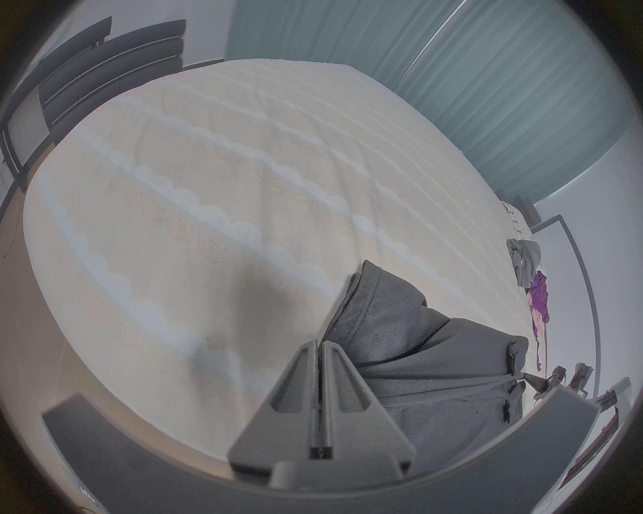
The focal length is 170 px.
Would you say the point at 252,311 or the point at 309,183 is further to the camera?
the point at 309,183

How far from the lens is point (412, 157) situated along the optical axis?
299 millimetres

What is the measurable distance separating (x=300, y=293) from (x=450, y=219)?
30.3 cm

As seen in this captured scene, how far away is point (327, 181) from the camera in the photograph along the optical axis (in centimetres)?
16.8

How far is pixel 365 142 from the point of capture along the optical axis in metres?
0.242

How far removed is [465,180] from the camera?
1.539 ft

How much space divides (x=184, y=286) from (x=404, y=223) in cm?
22.1

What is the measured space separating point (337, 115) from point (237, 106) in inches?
6.57

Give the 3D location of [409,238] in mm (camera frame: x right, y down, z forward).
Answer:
(103, -22, 190)

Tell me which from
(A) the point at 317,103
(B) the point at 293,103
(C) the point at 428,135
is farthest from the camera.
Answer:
(C) the point at 428,135

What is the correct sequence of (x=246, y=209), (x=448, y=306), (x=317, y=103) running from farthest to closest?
(x=317, y=103)
(x=448, y=306)
(x=246, y=209)

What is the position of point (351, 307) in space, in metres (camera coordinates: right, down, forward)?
(0.021, 0.036, 0.120)

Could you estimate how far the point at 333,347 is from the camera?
8.3 centimetres

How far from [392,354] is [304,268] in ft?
0.307

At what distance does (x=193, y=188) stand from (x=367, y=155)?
0.223 m

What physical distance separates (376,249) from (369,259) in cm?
1.5

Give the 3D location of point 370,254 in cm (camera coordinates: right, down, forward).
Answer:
(4.5, -0.2, 15.5)

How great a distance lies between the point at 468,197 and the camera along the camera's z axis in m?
0.394

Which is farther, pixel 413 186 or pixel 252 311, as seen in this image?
pixel 413 186

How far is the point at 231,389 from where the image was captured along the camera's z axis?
79mm

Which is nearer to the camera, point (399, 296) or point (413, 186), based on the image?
point (399, 296)

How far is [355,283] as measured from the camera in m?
0.131

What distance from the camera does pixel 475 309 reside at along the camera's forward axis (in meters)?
0.204
